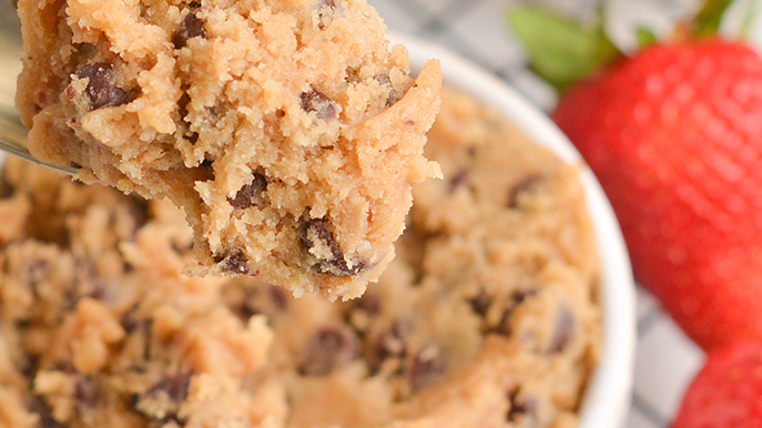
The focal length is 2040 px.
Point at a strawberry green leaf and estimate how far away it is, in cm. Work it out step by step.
Position in the image: (561, 43)
Edge pixels: (508, 23), (610, 62)
Span in the image = √((610 − 508)² + (62 − 23)²) = 109 px
Physical span ≈ 1.5 cm
Distance from the camera = focal length × physical span / span in the image = 2040 × 1.5 / 109 = 28.1 cm
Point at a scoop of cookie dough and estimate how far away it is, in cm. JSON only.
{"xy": [220, 82], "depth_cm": 20.5}
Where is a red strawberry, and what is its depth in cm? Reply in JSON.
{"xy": [686, 155], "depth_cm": 26.9}
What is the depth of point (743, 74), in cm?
27.2
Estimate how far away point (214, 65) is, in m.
0.205
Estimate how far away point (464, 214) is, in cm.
24.7
